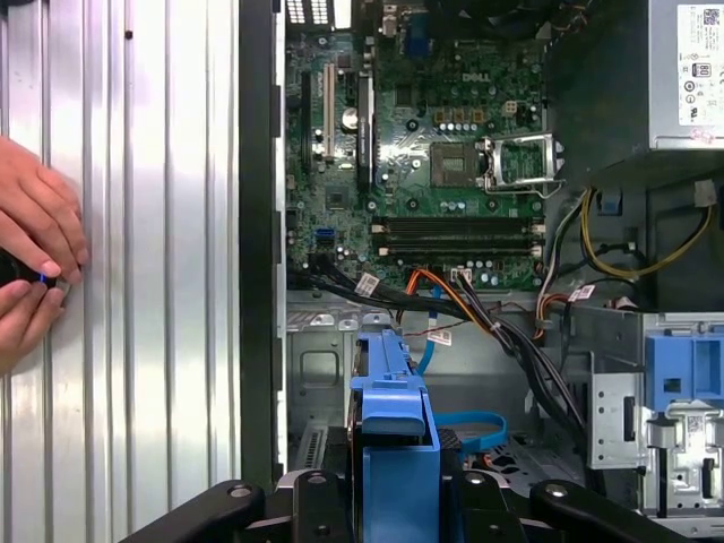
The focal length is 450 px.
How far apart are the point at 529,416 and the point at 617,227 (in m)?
0.206

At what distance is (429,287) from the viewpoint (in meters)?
0.400

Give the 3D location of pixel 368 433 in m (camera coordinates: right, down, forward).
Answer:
(0.002, 0.045, 0.130)

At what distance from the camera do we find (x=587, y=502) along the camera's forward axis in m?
0.106

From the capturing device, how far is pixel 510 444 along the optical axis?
431 mm

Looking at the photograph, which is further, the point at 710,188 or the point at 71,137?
the point at 71,137

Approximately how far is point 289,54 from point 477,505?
0.424 metres

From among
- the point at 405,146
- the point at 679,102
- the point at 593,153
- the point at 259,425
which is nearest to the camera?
the point at 259,425

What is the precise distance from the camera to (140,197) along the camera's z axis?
1.438 ft

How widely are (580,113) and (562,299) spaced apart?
0.517 feet

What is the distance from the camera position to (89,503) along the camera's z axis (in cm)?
43.6

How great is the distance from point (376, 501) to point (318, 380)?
31.9 cm

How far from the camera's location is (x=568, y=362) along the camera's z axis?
15.09 inches

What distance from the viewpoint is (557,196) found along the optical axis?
1.434 feet

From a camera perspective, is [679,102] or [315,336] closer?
[679,102]

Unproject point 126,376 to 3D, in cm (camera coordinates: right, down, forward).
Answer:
(-23.0, 9.6, 43.7)

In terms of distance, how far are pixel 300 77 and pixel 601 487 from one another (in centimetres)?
41.4

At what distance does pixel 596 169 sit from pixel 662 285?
14.4 cm

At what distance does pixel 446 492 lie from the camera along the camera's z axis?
123 mm

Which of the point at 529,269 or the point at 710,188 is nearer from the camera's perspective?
the point at 710,188

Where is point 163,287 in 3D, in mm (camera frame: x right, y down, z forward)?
(-193, 10, 438)

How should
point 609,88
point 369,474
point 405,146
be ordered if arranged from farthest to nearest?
point 405,146, point 609,88, point 369,474

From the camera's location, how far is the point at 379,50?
0.422 m
